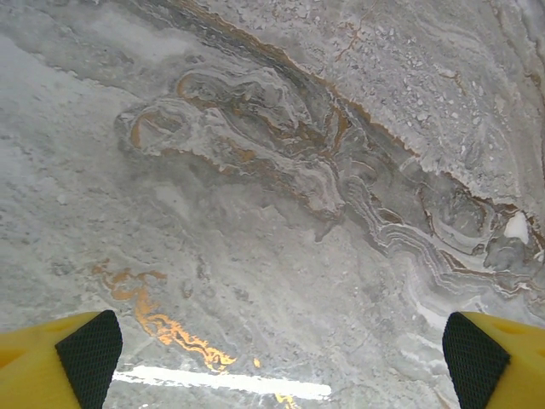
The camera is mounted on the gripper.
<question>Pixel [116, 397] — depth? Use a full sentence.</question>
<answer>The camera sees pixel [116, 397] at a depth of 13.3 cm.</answer>
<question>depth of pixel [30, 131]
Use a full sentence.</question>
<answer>Pixel [30, 131] has a depth from the camera of 12.0 cm.</answer>
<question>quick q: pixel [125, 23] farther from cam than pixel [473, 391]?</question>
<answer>Yes.</answer>
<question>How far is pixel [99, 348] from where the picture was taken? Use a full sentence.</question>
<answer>From the viewpoint of this photo, pixel [99, 348] is 8.5 cm away.</answer>
